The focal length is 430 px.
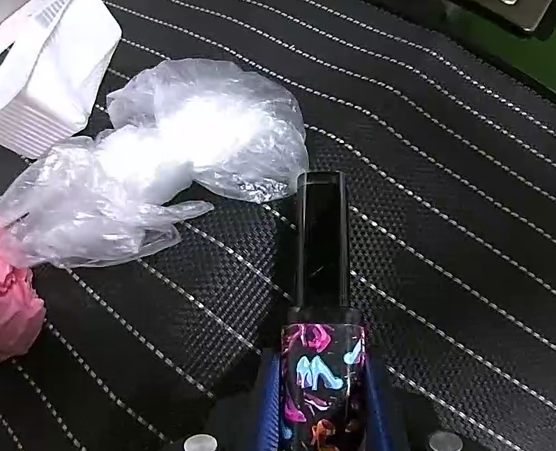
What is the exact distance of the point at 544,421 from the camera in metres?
0.116

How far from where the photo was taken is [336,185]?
0.442 ft

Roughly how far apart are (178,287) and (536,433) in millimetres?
134

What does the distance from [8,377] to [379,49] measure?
0.214 metres

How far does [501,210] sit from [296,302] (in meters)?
0.094

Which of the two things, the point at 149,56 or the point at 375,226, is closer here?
the point at 375,226

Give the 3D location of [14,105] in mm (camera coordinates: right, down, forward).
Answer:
(-95, -44, 129)

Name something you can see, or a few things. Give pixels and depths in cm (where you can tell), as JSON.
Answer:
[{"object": "white ribbed paper tray", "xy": [52, 72], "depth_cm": 13.9}, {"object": "black woven mat", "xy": [490, 240], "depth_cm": 14.8}, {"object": "long narrow black box", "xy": [319, 414], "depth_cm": 9.9}, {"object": "crumpled clear plastic bag", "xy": [171, 163]}]

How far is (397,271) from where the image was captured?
5.63 inches

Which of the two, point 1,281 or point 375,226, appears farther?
point 375,226

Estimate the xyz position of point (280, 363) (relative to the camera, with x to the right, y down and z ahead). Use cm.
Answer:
(0.0, 3.6, 10.9)

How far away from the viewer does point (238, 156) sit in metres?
0.131

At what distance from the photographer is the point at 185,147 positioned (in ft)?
0.410

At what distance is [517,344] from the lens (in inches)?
5.10

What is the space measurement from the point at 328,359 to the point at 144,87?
0.352 feet

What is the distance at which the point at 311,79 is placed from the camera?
184 mm

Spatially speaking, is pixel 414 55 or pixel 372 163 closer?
pixel 372 163

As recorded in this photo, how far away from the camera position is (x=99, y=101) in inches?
7.22
